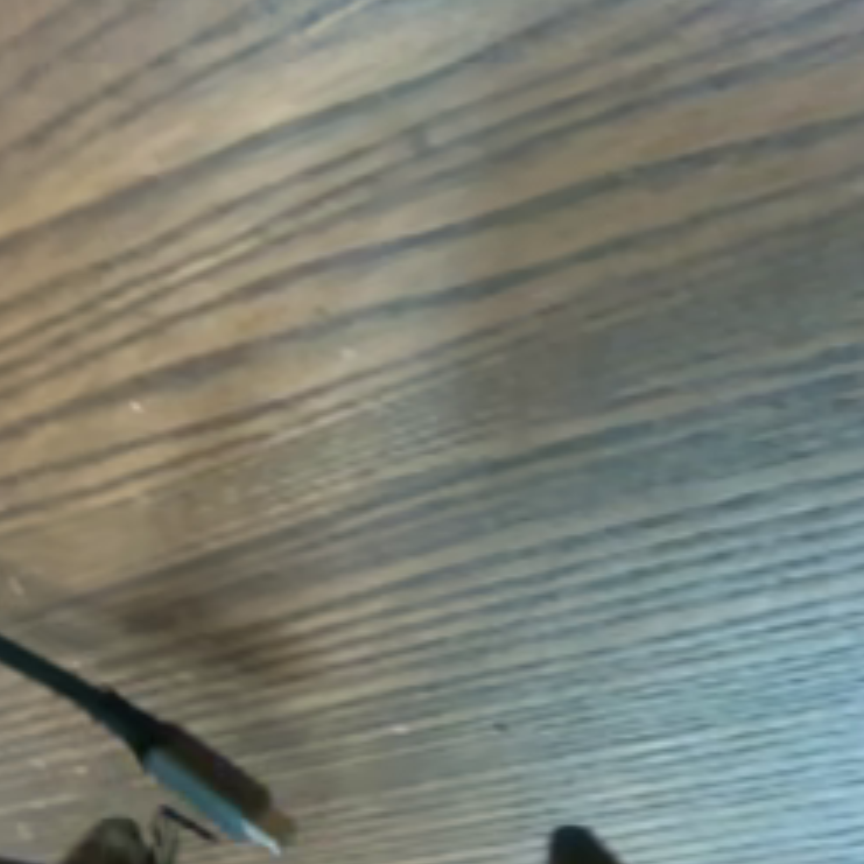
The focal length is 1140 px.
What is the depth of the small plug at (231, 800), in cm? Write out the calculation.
Actual size ≈ 3.3 cm
Endpoints: (159, 740), (285, 846)
Size in pixels = √((285 − 159)² + (846 − 740)²) = 165 px
Depth = focal length × actual size ÷ size in pixels = 1140 × 3.3 ÷ 165 = 22.8 cm
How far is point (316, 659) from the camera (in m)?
0.212
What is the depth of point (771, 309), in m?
0.170
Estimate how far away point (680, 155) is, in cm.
16.5
